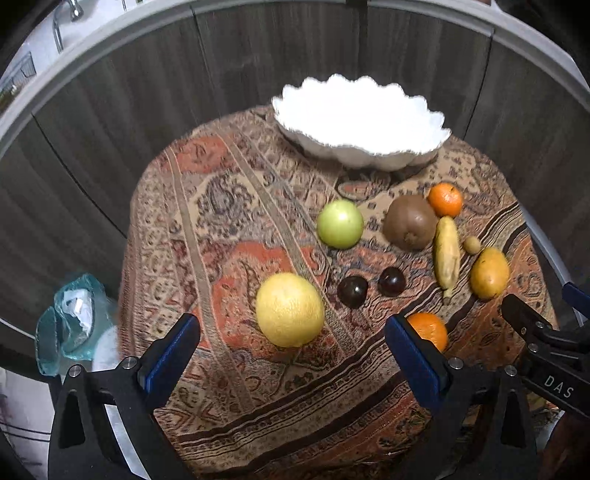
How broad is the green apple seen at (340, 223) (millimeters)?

47 mm

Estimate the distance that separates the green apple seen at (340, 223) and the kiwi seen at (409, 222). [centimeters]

6.9 cm

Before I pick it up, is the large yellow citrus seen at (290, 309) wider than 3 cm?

yes

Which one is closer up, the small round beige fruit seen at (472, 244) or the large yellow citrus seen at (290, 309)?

the large yellow citrus

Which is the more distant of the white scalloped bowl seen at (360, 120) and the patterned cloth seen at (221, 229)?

the white scalloped bowl

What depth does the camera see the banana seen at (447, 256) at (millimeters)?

194 mm

